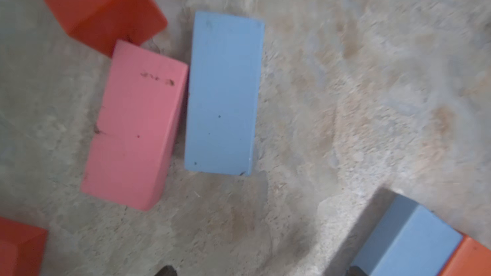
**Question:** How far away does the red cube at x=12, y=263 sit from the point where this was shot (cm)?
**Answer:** approximately 9.0 centimetres

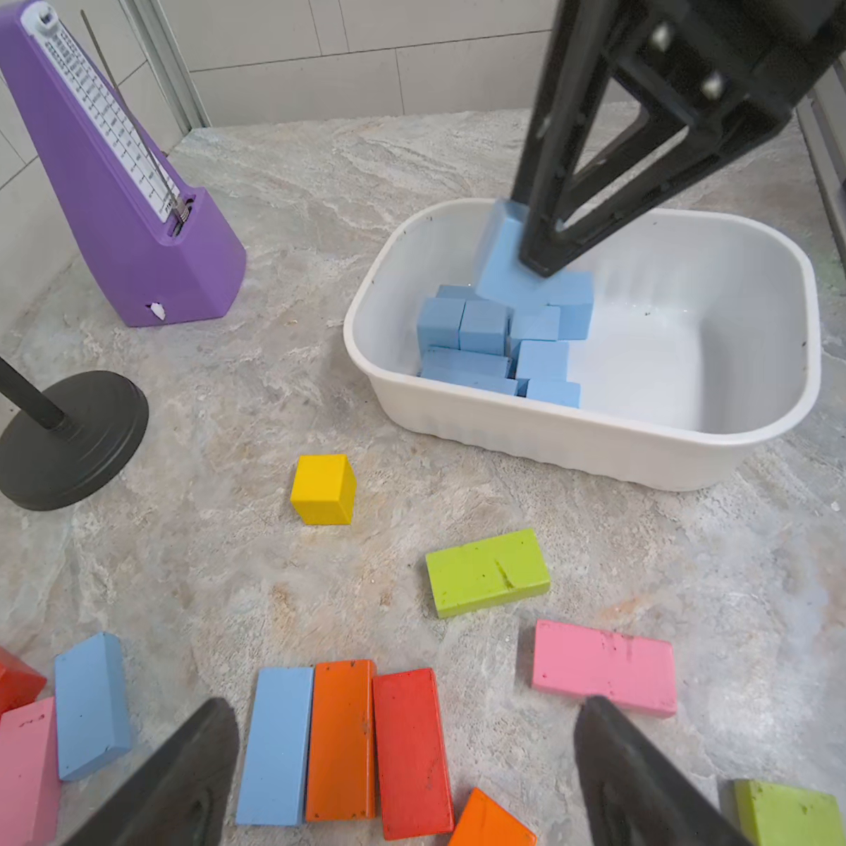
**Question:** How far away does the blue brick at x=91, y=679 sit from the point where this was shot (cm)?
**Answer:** approximately 24.5 centimetres

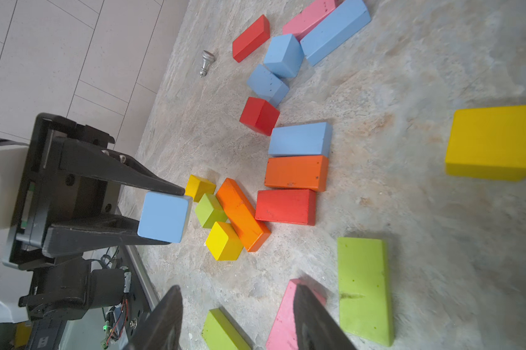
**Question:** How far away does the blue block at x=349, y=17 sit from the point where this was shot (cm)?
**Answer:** approximately 20.0 centimetres

